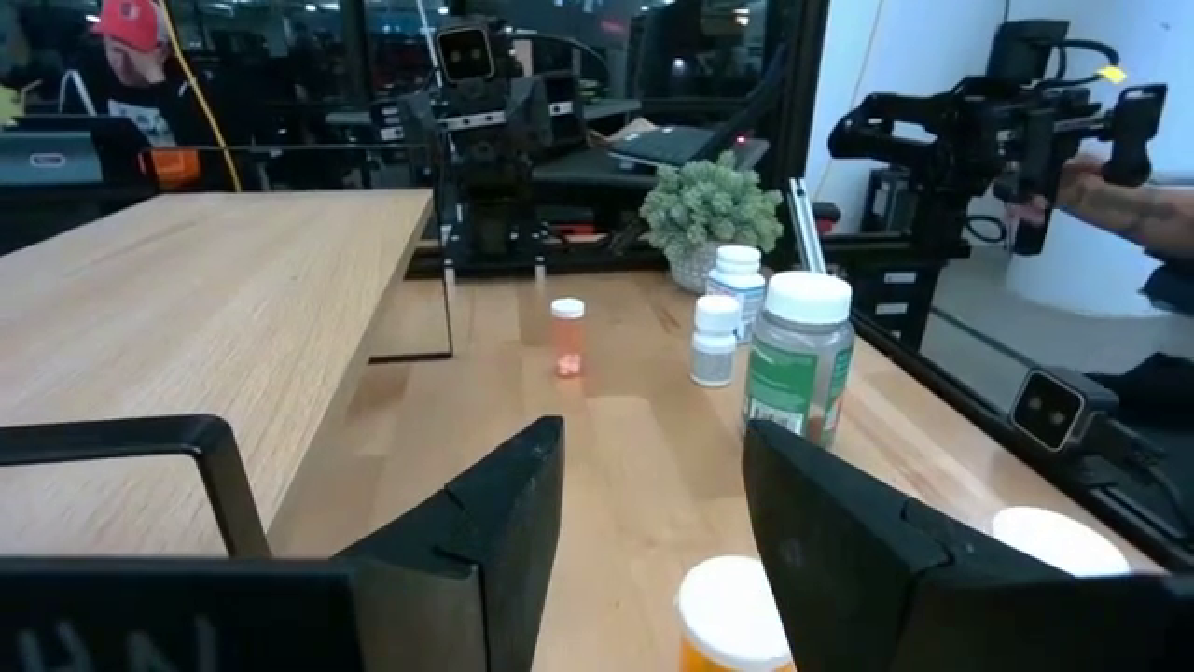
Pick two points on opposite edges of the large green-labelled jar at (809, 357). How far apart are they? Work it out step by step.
True span ~ 6.2 cm
Opposite edges: (750, 347), (849, 364)
Span in pixels = sqrt((849 - 750)**2 + (364 - 347)**2) = 100 px
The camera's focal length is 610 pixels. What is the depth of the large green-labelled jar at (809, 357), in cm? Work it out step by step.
Distance = focal length * true span / span in pixels = 610 * 6.2 / 100 = 37.8 cm
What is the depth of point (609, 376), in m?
0.517
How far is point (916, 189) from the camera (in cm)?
87.0
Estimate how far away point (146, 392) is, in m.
0.168
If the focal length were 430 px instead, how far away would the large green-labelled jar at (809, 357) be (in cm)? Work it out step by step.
Distance = focal length * true span / span in pixels = 430 * 6.2 / 100 = 26.7 cm
